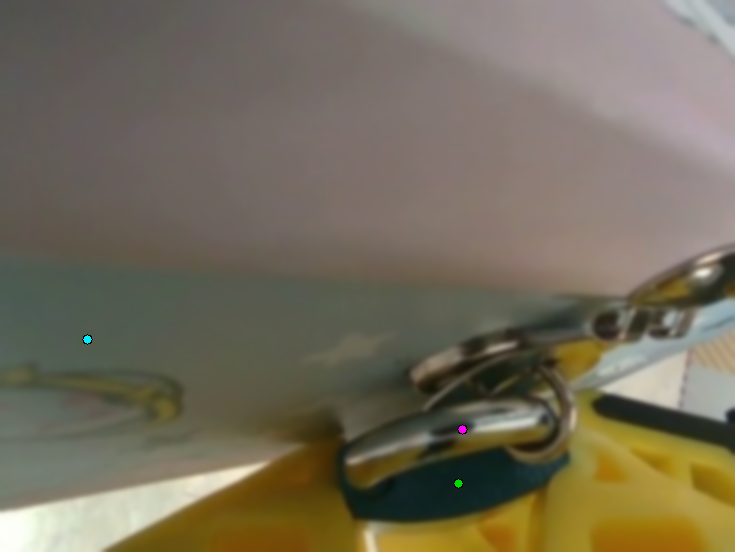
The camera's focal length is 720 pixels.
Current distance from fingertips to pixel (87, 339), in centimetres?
5.6 cm.
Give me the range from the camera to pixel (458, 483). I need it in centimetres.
7.1 cm.
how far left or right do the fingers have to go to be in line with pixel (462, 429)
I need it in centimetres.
Right by 0.1 cm.
